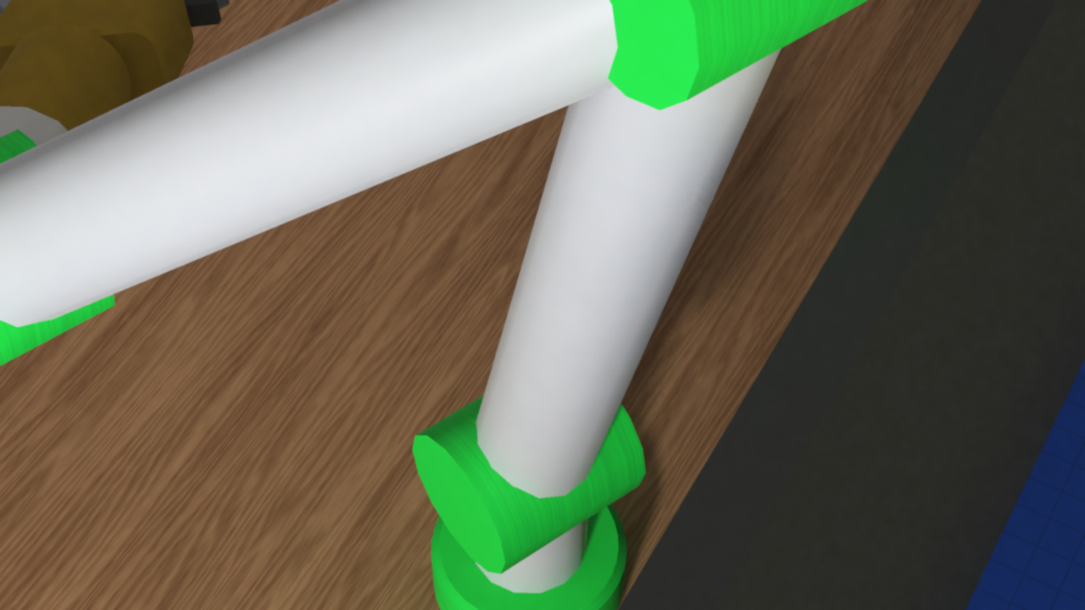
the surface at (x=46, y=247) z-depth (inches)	24.4
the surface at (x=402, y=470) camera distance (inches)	38.9
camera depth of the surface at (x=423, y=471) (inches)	34.3
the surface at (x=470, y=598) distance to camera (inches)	35.6
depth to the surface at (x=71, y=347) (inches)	40.7
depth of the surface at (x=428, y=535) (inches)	38.0
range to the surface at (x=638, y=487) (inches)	38.6
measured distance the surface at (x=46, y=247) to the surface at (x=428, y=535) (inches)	15.1
